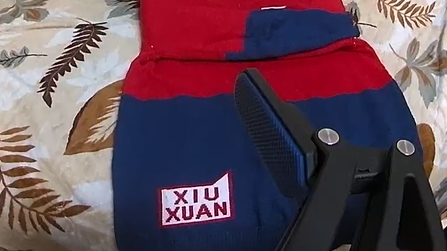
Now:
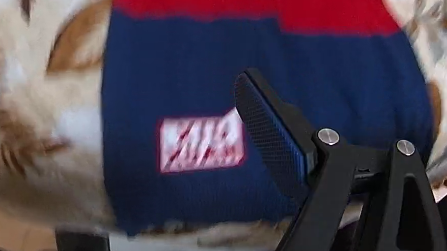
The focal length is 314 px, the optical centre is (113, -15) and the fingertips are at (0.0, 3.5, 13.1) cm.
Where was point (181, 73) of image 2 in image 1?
[180, 146]
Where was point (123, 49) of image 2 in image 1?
[132, 127]
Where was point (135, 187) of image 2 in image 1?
[140, 241]
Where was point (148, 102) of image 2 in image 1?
[153, 171]
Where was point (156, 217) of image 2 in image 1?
out of view
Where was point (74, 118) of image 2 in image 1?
[89, 187]
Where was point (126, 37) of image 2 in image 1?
[134, 117]
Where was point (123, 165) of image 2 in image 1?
[131, 223]
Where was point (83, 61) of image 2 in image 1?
[97, 140]
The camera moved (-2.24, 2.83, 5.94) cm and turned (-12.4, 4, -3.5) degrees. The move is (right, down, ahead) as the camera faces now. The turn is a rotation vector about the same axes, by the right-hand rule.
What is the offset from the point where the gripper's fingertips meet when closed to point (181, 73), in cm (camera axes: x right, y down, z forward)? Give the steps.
Same point in image 1: (180, 146)
Lens distortion: too large to triangulate
Depth by eye ≈ 28.7 cm
Right of the camera ≈ 6.5 cm
Down from the camera ≈ 8.4 cm
From the fingertips = (right, down, depth) - fingertips = (6.5, 8.4, 28.7) - (0.0, 3.5, 13.1) = (6.5, 4.9, 15.6) cm
Between the fingers? no
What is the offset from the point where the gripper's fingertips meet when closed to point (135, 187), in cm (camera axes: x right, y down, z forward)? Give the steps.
Same point in image 1: (140, 241)
Lens distortion: too large to triangulate
Depth by eye ≈ 22.0 cm
Right of the camera ≈ 1.8 cm
Down from the camera ≈ 16.8 cm
From the fingertips = (right, down, depth) - fingertips = (1.8, 16.8, 22.0) - (0.0, 3.5, 13.1) = (1.8, 13.3, 8.9) cm
Between the fingers? no
